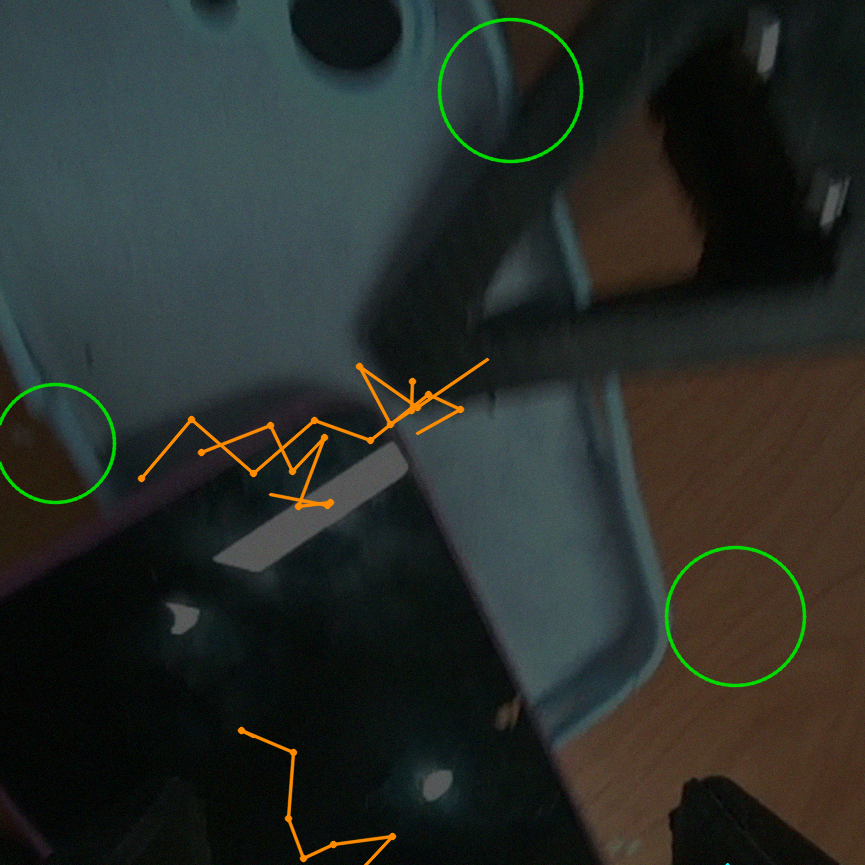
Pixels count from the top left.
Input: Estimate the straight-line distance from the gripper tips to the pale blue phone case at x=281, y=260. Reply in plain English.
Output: Measured at the fingertips, my distance to the pale blue phone case at x=281, y=260 is 78 mm.
